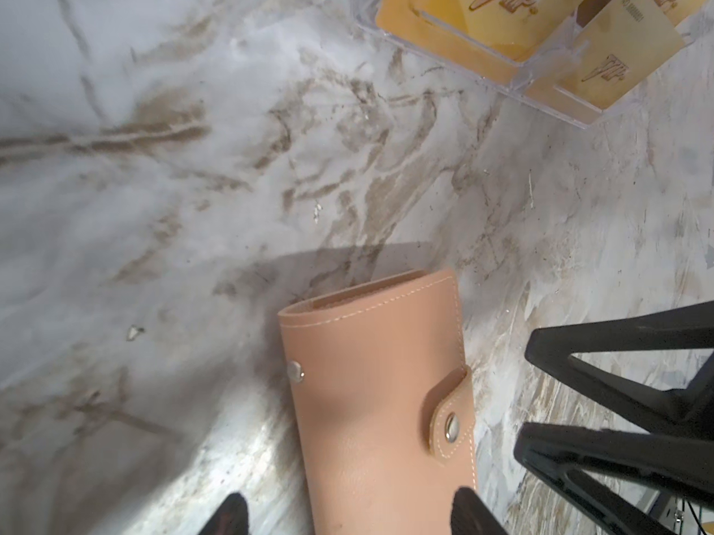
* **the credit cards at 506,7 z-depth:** 142 millimetres
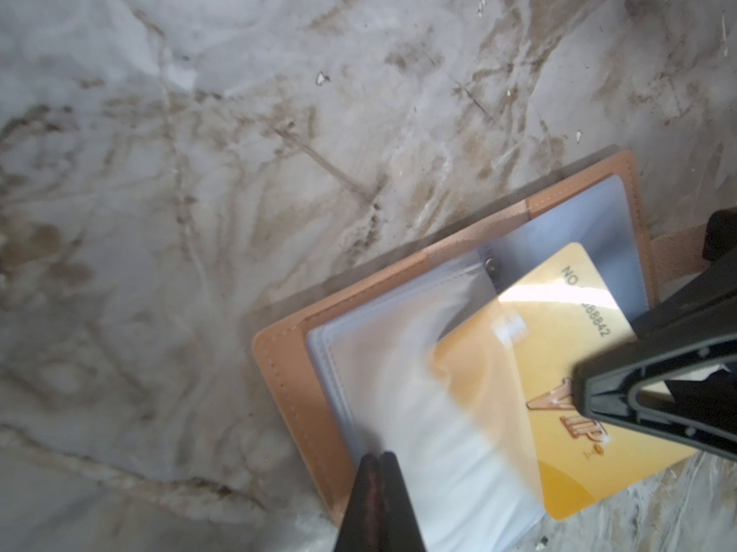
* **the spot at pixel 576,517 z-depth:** 136 millimetres
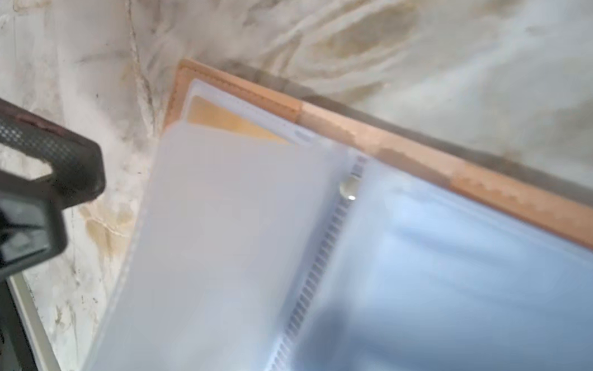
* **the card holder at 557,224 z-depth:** 89 millimetres
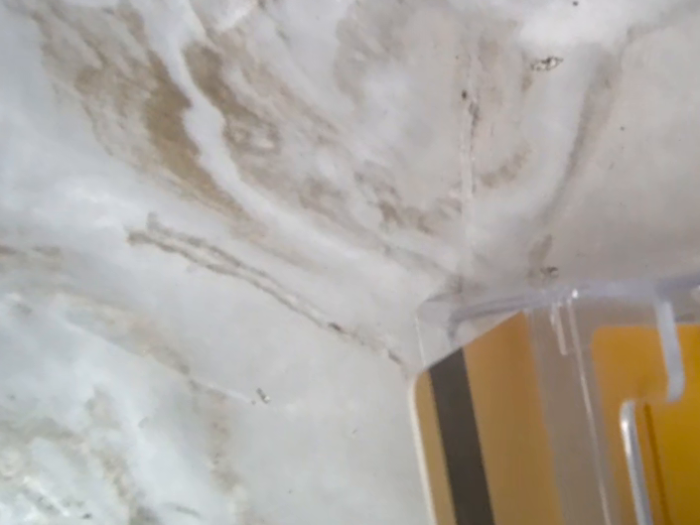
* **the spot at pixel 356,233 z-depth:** 129 millimetres
